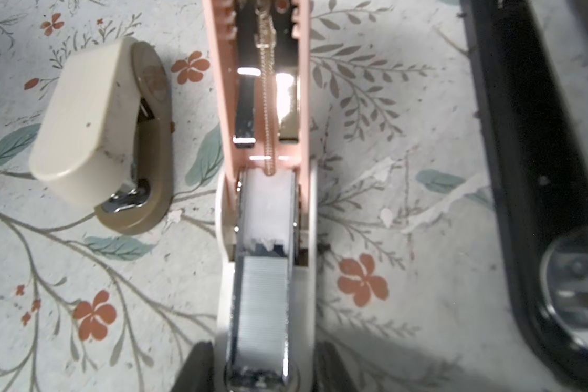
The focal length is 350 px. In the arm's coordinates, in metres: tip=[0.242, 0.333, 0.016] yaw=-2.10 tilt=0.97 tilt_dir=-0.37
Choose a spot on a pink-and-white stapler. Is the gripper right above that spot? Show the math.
Pink-and-white stapler: pixel (259, 73)
Where the gripper would land: (261, 363)
Gap right in the image ≈ 0.010 m
Gap up in the image ≈ 0.056 m
Image right, in the arm's axes = (cos(yaw), sin(yaw)) = (cos(-2.10), sin(-2.10)) = (-0.505, -0.863)
Image up, in the arm's axes = (-sin(yaw), cos(yaw)) = (0.863, -0.505)
Move = gap right * image right + gap up * image up = 0.010 * (-0.505, -0.863) + 0.056 * (0.863, -0.505) = (0.043, -0.037) m
New position = tip + move = (0.242, 0.333) + (0.043, -0.037) = (0.285, 0.296) m
Length of the move = sqrt(0.043^2 + (-0.037)^2) = 0.057 m
Lined up (within 0.02 m)? 0.057 >= 0.02, so no
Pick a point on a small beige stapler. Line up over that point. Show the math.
Small beige stapler: pixel (91, 128)
Where the gripper would land: (261, 363)
Gap right in the image ≈ -0.041 m
Gap up in the image ≈ 0.055 m
Image right, in the arm's axes = (cos(yaw), sin(yaw)) = (cos(-2.10), sin(-2.10)) = (-0.505, -0.863)
Image up, in the arm's axes = (-sin(yaw), cos(yaw)) = (0.863, -0.505)
Move = gap right * image right + gap up * image up = -0.041 * (-0.505, -0.863) + 0.055 * (0.863, -0.505) = (0.068, 0.008) m
New position = tip + move = (0.242, 0.333) + (0.068, 0.008) = (0.310, 0.341) m
Length of the move = sqrt(0.068^2 + 0.008^2) = 0.068 m
Already lined up (within 0.02 m)? 0.068 >= 0.02, so no
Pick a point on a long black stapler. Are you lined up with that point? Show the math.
Long black stapler: pixel (570, 128)
Where the gripper would land: (261, 363)
Gap right in the image ≈ 0.083 m
Gap up in the image ≈ 0.047 m
Image right, in the arm's axes = (cos(yaw), sin(yaw)) = (cos(-2.10), sin(-2.10)) = (-0.505, -0.863)
Image up, in the arm's axes = (-sin(yaw), cos(yaw)) = (0.863, -0.505)
Move = gap right * image right + gap up * image up = 0.083 * (-0.505, -0.863) + 0.047 * (0.863, -0.505) = (-0.001, -0.095) m
New position = tip + move = (0.242, 0.333) + (-0.001, -0.095) = (0.241, 0.238) m
Length of the move = sqrt((-0.001)^2 + (-0.095)^2) = 0.095 m
Lined up (within 0.02 m)? 0.095 >= 0.02, so no
